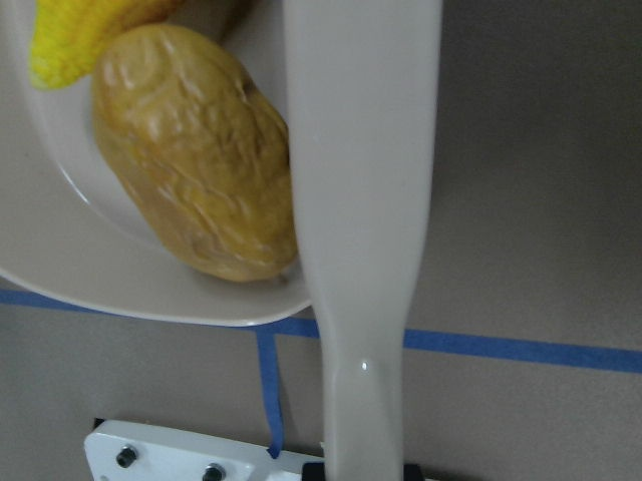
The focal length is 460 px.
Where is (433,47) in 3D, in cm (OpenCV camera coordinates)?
(2.5, -4.3, 10.3)

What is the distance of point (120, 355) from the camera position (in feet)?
0.893

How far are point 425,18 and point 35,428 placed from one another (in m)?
0.366

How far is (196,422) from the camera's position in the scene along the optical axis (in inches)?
10.67

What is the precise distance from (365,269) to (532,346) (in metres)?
0.117

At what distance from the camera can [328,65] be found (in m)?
0.101

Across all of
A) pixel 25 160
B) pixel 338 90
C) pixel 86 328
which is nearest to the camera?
pixel 338 90

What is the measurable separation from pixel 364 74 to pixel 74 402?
0.983ft

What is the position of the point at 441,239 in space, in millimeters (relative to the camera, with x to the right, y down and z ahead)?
(49, 0, 188)

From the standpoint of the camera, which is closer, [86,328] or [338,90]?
[338,90]

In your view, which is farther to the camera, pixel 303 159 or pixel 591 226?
pixel 591 226

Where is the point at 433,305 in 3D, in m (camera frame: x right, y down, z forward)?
(0.048, 0.028, 0.199)

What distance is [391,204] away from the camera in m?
0.108

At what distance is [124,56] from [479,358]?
0.579ft

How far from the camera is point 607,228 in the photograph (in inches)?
6.60

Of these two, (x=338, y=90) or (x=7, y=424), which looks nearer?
(x=338, y=90)

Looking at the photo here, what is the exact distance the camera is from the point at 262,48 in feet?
0.605

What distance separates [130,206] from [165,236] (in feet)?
0.250

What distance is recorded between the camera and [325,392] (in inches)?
4.70

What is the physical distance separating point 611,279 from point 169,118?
0.542 feet

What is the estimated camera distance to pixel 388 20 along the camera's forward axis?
9.8 centimetres

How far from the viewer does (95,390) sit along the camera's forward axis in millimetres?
290

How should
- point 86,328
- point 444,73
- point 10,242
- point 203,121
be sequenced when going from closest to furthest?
1. point 203,121
2. point 444,73
3. point 10,242
4. point 86,328
